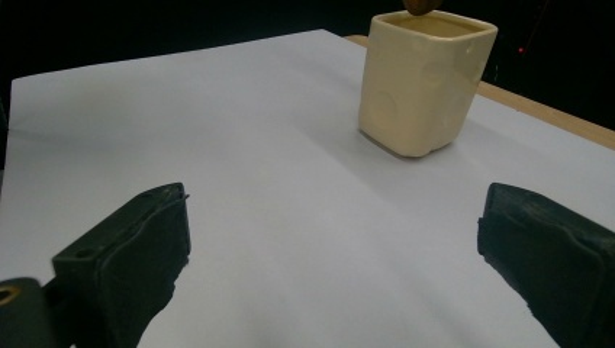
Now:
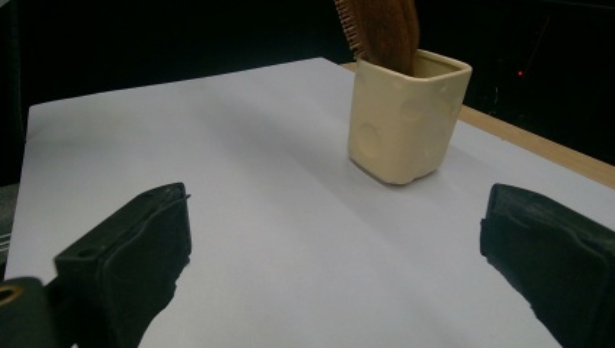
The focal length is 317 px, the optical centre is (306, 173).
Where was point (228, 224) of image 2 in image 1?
[234, 201]
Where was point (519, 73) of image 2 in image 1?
[520, 49]
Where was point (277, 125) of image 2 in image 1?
[281, 98]
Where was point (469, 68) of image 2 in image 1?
[495, 29]
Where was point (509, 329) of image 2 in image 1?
hidden
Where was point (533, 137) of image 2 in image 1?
[547, 108]
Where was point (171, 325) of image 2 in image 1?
[179, 310]
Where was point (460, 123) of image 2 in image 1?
[476, 93]
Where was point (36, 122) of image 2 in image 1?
[19, 97]
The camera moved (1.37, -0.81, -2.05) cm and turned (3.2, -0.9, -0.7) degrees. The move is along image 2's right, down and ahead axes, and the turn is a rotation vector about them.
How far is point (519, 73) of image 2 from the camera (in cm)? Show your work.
Same point in image 1: (520, 49)
Lens distortion: small
With the camera's turn undone = (520, 49) rotated by (-3.2, 0.9, 0.7) degrees = (524, 70)
Shift in x = 524 - 519 = 5 px, too small to triangulate
Depth by eye ≈ 173.7 cm
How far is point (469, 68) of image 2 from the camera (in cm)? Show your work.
Same point in image 1: (495, 29)
Lens distortion: small
With the camera's turn undone = (495, 29) rotated by (-3.2, 0.9, 0.7) degrees = (499, 51)
Shift in x = 499 - 469 = 30 px
Pixels from centre = 499 - 306 = 193 px
Depth = (focal length * move right - pixels from centre * move ahead) / shift = (317 * 1.37 - 193 * (-2.05)) / 30 = (434.29 - (-395.65)) / 30 = 829.94 / 30 = 27.7 cm
